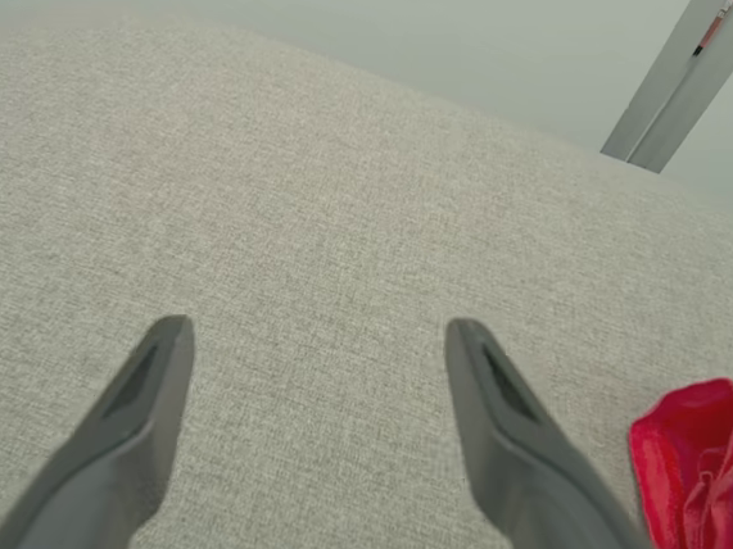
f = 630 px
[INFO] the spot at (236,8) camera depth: 73 centimeters
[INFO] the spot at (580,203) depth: 36 centimeters
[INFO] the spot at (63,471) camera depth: 7 centimeters
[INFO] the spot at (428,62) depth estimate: 74 centimeters
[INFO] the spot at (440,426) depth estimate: 21 centimeters
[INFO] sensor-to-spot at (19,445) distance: 17 centimeters
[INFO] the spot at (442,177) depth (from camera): 34 centimeters
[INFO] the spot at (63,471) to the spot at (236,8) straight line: 76 centimeters
